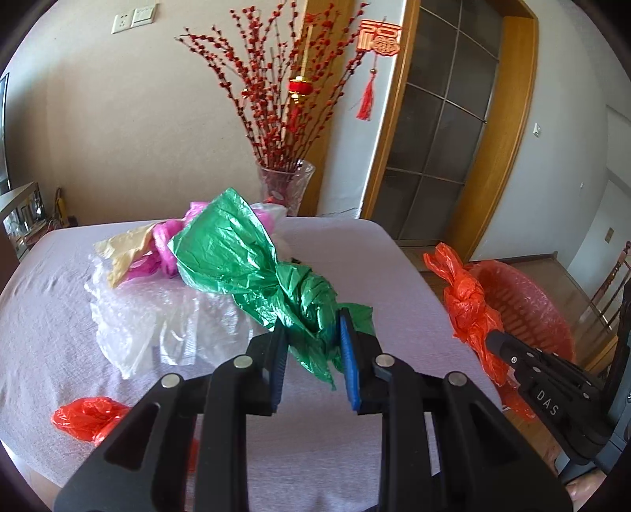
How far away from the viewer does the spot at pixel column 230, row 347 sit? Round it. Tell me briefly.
From the lens, the spot at pixel column 230, row 347 is about 17 centimeters away.
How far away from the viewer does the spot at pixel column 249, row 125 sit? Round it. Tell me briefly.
From the lens, the spot at pixel column 249, row 125 is about 43 centimeters away.
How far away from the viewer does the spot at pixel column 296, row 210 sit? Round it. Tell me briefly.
From the lens, the spot at pixel column 296, row 210 is about 60 centimeters away.
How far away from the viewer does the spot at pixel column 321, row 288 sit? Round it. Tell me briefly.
From the lens, the spot at pixel column 321, row 288 is about 11 centimeters away.
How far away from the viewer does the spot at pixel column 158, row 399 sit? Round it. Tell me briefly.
From the lens, the spot at pixel column 158, row 399 is about 5 centimeters away.
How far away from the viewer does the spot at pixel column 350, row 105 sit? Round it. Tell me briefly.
From the lens, the spot at pixel column 350, row 105 is about 73 centimeters away.
